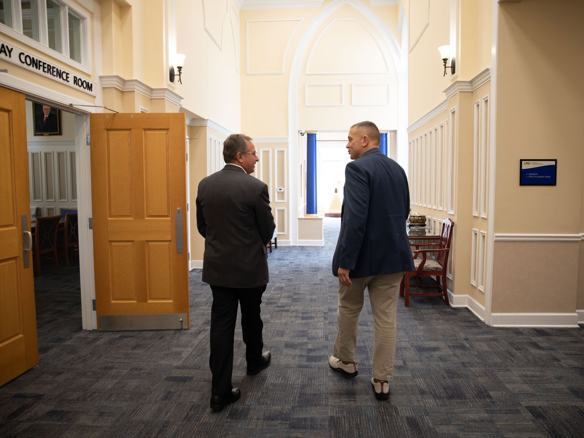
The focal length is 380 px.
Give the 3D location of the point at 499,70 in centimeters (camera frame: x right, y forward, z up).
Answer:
(197, 355, 141)

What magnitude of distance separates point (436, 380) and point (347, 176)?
160 centimetres

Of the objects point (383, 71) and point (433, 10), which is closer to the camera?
point (433, 10)

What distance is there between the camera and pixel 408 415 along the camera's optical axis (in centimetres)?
227

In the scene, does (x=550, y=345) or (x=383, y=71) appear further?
(x=383, y=71)

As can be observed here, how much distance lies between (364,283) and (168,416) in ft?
4.75

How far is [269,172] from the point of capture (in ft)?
30.0

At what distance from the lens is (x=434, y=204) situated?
5509 mm

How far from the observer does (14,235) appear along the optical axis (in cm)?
281

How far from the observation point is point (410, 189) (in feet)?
24.4

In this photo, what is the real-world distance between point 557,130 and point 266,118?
21.4 ft

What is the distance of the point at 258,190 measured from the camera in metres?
2.32

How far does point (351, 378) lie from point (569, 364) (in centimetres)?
172

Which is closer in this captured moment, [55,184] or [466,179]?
[466,179]

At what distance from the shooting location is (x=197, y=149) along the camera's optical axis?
6517 mm

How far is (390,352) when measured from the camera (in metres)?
2.38

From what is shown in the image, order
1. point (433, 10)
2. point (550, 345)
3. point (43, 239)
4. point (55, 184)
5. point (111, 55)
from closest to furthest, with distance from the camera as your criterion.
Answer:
1. point (550, 345)
2. point (111, 55)
3. point (433, 10)
4. point (43, 239)
5. point (55, 184)

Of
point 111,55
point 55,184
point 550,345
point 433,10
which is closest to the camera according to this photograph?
point 550,345

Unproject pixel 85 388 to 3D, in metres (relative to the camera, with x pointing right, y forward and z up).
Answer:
(-1.43, 2.67, -1.18)

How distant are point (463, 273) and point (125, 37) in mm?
4525

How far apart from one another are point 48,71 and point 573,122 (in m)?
4.67

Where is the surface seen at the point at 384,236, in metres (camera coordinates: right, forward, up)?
(0.57, 2.31, -0.11)

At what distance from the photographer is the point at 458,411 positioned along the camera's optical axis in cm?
229
